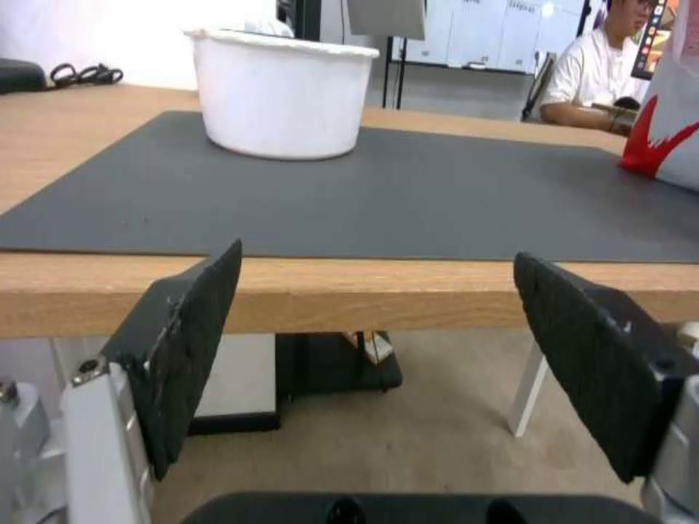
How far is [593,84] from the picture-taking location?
195.4cm

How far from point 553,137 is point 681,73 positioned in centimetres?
29.4

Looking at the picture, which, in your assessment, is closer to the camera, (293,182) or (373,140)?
(293,182)

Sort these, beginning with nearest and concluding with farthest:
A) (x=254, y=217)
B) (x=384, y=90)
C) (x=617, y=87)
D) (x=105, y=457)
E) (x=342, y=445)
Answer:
(x=105, y=457) → (x=254, y=217) → (x=342, y=445) → (x=617, y=87) → (x=384, y=90)

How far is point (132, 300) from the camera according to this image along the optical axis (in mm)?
215

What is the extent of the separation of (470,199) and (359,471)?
82.9 centimetres

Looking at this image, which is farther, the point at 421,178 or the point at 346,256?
the point at 421,178

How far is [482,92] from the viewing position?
10.421ft

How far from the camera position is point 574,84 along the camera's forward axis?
1958mm

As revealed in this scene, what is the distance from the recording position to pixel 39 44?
708 mm

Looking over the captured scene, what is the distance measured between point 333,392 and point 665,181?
98.7 centimetres

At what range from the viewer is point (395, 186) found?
38.8cm

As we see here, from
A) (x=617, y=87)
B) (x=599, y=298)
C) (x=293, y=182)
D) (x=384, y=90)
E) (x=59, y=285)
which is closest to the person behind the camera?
(x=599, y=298)

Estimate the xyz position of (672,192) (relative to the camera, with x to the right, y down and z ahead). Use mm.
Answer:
(462, -77, 501)

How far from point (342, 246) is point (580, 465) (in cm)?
125.6

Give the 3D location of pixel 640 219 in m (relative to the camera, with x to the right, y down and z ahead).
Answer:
(0.328, -0.038, 0.395)

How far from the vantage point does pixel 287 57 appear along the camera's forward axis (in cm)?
35.2

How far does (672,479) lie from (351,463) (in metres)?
1.062

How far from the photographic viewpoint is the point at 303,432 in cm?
110.9

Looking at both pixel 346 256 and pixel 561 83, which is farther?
pixel 561 83

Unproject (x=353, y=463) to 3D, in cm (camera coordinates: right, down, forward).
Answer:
(1.4, 44.3, 104.9)

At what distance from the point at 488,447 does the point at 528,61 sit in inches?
109.67

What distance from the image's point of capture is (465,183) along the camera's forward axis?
16.78 inches
